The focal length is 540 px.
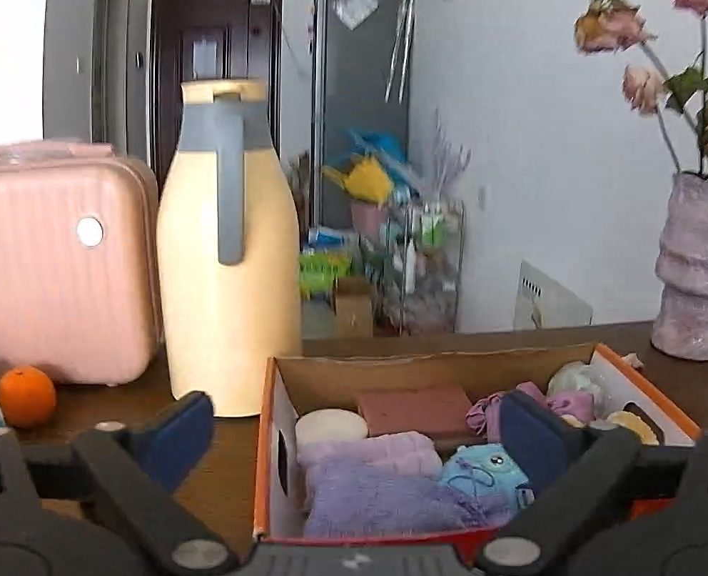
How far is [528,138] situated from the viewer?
156.1 centimetres

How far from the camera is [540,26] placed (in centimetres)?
139.7

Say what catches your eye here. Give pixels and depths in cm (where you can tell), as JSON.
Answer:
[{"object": "orange-edged cardboard box", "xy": [283, 396]}, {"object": "blue plush toy", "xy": [487, 472], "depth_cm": 36.6}, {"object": "yellow jug", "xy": [225, 259], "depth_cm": 43.8}, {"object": "purple towel", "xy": [377, 492], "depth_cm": 32.1}]

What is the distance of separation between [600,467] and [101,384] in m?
0.548

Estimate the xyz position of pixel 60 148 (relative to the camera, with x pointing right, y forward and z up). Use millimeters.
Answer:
(-318, 500, 147)

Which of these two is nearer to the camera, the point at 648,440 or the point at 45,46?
the point at 648,440

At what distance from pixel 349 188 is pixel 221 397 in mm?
2421

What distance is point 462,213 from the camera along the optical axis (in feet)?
7.187

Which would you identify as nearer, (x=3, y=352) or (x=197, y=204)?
(x=197, y=204)

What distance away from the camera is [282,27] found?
14.015 feet

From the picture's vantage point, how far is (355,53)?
9.462 feet

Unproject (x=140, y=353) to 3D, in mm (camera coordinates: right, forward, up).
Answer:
(-220, 518, -69)

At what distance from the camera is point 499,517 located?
0.315 metres

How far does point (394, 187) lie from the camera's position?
255.8 cm

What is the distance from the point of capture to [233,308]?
465mm

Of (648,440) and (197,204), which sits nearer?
(648,440)

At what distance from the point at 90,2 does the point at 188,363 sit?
10.701 ft

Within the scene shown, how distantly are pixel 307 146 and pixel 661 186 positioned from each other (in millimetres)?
3854
